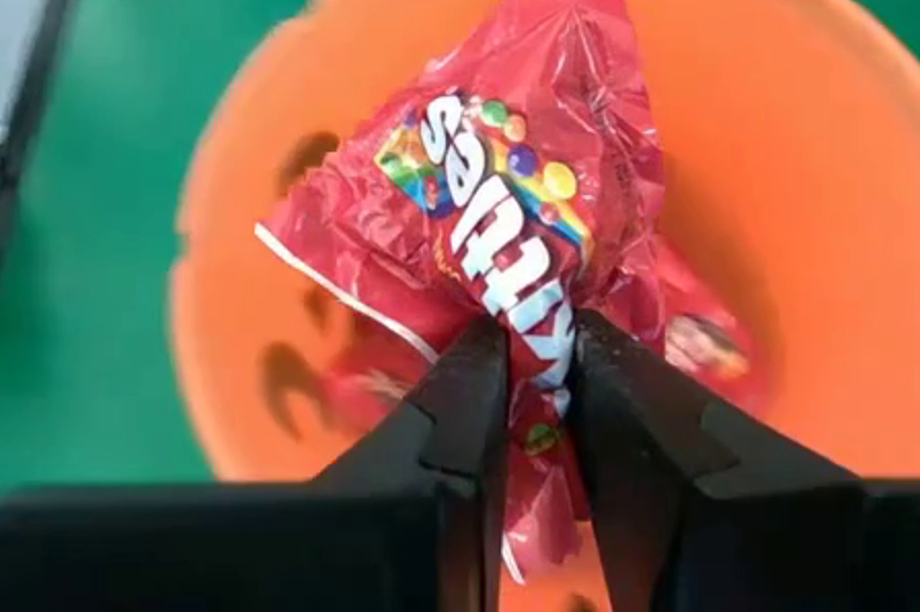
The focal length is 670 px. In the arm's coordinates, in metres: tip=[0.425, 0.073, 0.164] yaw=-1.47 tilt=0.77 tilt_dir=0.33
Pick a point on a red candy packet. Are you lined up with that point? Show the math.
Red candy packet: pixel (518, 181)
Spot straight below the gripper: (531, 355)
Gap right in the picture: about 0.000 m
Gap up in the picture: about 0.024 m
Picture right, in the arm's axes = (cos(yaw), sin(yaw)) = (cos(-1.47), sin(-1.47)) = (0.101, -0.995)
Picture up, in the arm's axes = (-sin(yaw), cos(yaw)) = (0.995, 0.101)
Move = gap right * picture right + gap up * picture up = 0.000 * (0.101, -0.995) + 0.024 * (0.995, 0.101) = (0.024, 0.002) m
New position = tip + move = (0.425, 0.073) + (0.024, 0.002) = (0.449, 0.075) m
Distance to move = sqrt(0.024^2 + 0.002^2) = 0.024 m
Lined up (within 0.02 m)? 0.024 >= 0.02, so no
